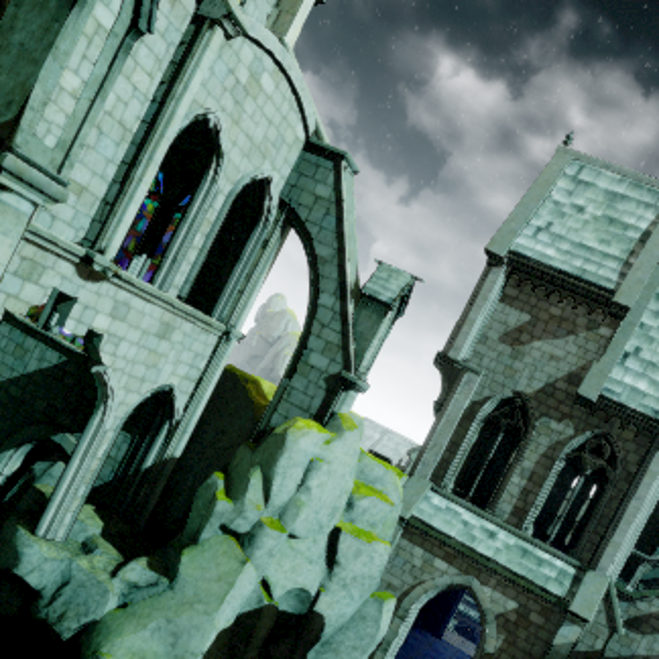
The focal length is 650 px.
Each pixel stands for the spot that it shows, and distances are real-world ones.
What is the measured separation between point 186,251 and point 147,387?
155 inches

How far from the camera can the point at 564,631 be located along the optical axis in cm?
1860

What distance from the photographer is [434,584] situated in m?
20.8

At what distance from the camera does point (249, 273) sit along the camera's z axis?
69.7ft

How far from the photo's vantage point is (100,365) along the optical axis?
17681mm

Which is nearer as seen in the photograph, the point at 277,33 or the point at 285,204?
the point at 285,204

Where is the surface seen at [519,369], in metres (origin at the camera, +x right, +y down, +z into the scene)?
(6.78, 1.45, 22.61)

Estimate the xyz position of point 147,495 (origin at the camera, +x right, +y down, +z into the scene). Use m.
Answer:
(-5.63, 5.27, 20.53)

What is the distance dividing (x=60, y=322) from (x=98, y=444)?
12.6 feet

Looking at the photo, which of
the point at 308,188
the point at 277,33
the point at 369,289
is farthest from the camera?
the point at 277,33

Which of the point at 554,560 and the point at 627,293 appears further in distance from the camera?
the point at 627,293

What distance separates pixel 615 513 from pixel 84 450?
53.5 feet

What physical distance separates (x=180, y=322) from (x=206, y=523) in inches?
226

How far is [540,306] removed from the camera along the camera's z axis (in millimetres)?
22982

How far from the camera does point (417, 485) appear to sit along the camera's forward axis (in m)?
22.3

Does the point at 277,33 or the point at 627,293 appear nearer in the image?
the point at 627,293

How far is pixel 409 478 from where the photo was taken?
22.5m

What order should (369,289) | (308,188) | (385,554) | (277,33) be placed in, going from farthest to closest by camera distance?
(277,33) > (308,188) > (369,289) > (385,554)

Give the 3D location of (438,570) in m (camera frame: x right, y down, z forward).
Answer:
(3.70, 8.24, 20.93)

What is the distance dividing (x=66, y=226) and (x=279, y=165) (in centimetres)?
735

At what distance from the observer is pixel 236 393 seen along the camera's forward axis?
21.9 metres

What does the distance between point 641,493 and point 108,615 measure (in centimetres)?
1629

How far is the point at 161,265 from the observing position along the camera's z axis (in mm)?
18590
